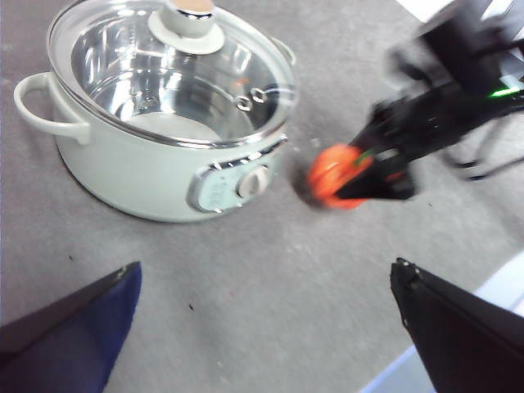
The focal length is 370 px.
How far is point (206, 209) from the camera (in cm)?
38.1
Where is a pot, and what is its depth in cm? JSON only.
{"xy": [173, 96], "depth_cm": 48.2}
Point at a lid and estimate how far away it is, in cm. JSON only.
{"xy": [139, 48], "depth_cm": 42.3}
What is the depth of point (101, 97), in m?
0.417
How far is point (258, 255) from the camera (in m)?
0.426
